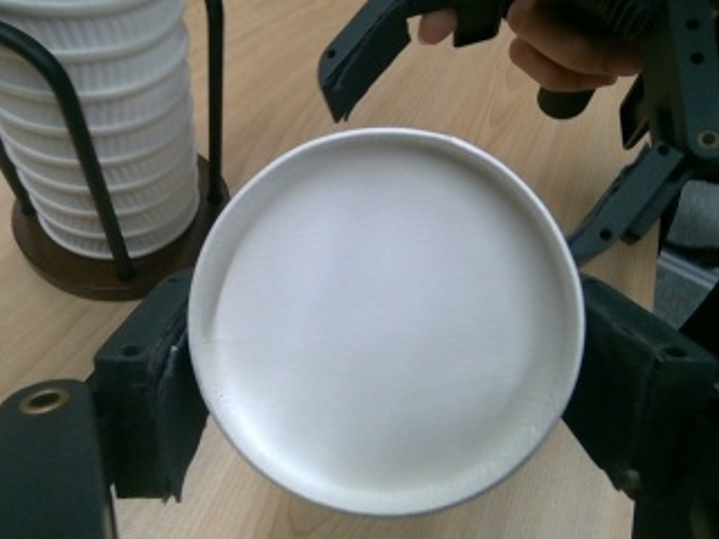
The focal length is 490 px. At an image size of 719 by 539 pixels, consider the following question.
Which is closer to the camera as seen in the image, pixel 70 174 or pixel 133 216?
pixel 70 174

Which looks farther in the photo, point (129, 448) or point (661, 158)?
point (661, 158)

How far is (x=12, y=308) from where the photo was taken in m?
0.212

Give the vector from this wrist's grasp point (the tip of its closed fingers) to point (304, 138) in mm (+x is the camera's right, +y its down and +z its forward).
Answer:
(-38, -95, 211)

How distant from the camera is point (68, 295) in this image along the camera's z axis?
0.727 feet

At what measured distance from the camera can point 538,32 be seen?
183 mm

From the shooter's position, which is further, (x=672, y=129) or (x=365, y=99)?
(x=365, y=99)

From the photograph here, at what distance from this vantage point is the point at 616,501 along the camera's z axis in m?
0.222

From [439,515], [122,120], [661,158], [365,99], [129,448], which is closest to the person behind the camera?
[129,448]

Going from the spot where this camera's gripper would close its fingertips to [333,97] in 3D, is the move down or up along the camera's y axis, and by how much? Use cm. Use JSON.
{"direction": "up", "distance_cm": 6.1}

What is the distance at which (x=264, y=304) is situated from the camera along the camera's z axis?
76 millimetres

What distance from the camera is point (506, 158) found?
0.357 meters

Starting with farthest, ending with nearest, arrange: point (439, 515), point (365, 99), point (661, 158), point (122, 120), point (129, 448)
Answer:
point (365, 99)
point (439, 515)
point (122, 120)
point (661, 158)
point (129, 448)

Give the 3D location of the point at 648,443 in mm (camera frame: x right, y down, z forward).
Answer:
(40, 25, 71)

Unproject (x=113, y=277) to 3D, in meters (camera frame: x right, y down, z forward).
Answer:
(-0.115, 0.004, 0.220)

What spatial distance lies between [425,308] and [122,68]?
0.142 metres

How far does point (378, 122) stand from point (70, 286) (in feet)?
0.753

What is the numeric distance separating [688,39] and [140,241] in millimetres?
213

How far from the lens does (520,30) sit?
18.7cm

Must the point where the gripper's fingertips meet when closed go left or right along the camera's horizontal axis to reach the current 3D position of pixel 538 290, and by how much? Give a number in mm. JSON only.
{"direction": "right", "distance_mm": 26}

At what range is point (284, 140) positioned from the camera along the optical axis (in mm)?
318

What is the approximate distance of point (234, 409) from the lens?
0.245 feet

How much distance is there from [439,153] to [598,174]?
340 mm

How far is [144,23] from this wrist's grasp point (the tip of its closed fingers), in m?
0.120

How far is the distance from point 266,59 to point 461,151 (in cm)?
34.1

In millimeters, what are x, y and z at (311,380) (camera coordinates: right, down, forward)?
(-8, 17, 75)

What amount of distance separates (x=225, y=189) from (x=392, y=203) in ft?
0.680
